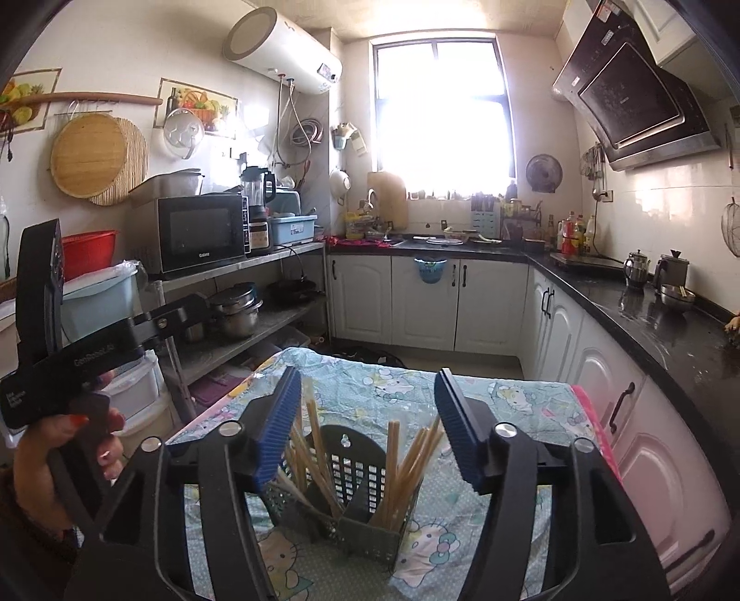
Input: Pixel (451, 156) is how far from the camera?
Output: Maybe 1.92 m.
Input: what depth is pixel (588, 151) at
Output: Pixel (588, 151) sits about 1.31 m away.
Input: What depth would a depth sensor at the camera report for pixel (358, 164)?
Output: The camera is 2.09 m from pixel (358, 164).
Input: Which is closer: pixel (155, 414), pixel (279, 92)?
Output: Pixel (155, 414) sits closer.
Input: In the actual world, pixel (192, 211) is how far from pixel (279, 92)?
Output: Looks like 1.39 m.
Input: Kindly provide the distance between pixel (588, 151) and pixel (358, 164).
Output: 1.80 m or so.
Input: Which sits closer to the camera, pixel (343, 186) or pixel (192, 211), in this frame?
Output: Pixel (192, 211) is closest.
